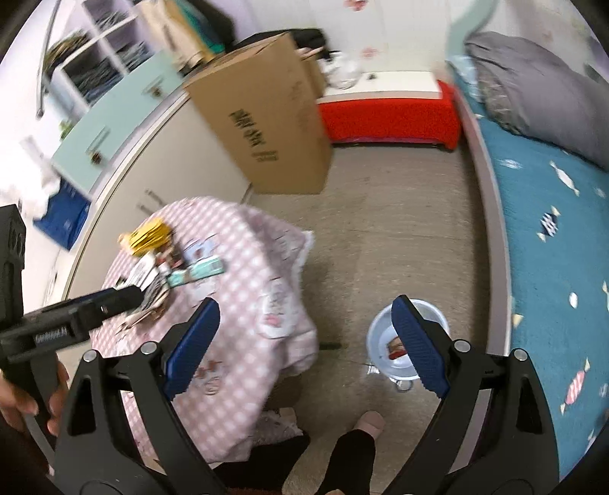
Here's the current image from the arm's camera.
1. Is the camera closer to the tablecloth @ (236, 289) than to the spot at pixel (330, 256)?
Yes
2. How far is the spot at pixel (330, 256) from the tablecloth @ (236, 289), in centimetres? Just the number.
79.9
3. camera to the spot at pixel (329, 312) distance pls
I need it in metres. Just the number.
0.955
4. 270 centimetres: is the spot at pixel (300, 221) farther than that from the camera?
No
